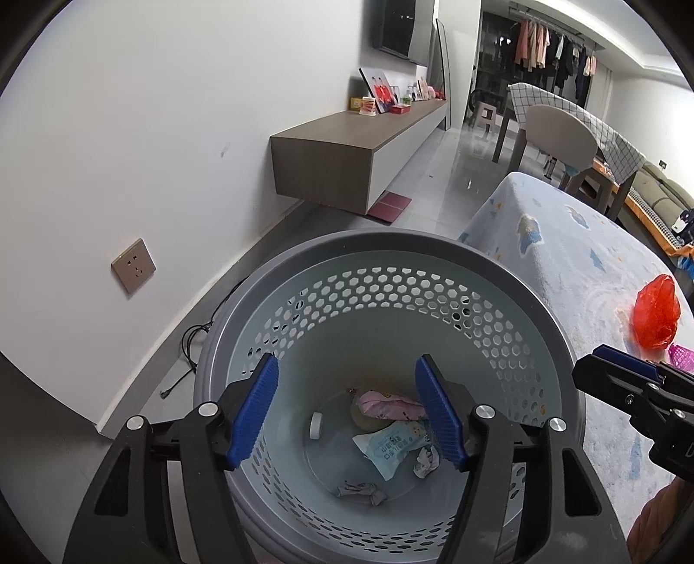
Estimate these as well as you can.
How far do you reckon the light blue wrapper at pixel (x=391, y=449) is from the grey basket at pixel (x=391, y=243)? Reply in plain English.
Straight-line distance, the light blue wrapper at pixel (x=391, y=449) to the grey basket at pixel (x=391, y=243): 25.2 cm.
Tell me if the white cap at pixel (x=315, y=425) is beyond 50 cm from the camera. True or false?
false
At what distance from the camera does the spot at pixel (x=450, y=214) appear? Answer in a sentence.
The distance between the lens and the spot at pixel (x=450, y=214) is 116.0 cm.
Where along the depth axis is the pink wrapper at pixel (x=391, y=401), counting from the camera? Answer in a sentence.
The distance between the lens and the pink wrapper at pixel (x=391, y=401) is 32.0 cm.
